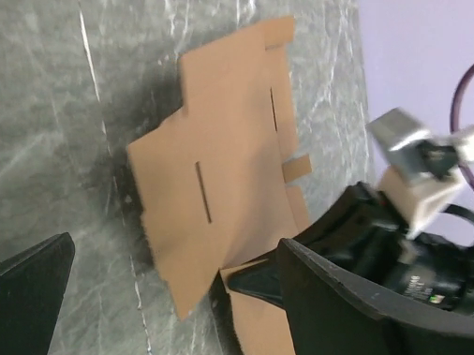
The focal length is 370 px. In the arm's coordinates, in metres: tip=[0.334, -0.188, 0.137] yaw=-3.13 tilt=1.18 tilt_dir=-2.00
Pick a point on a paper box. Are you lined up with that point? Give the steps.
Paper box: pixel (212, 175)
Spot straight below the gripper: (41, 242)
Error right in the image: about 0.111 m
Error up in the image: about 0.052 m
Image right, in the arm's axes = (cos(yaw), sin(yaw)) = (cos(-3.13), sin(-3.13)) = (-1.000, -0.012)
Image up, in the arm's axes = (-sin(yaw), cos(yaw)) = (0.012, -1.000)
Move = error right * image right + error up * image up = 0.111 * (-1.000, -0.012) + 0.052 * (0.012, -1.000) = (-0.110, -0.053) m
Goal = tip + move = (0.334, -0.188) + (-0.110, -0.053) = (0.224, -0.241) m
Length of the move = sqrt((-0.110)^2 + (-0.053)^2) = 0.122 m
Lined up (within 0.02 m)? 0.122 >= 0.02, so no
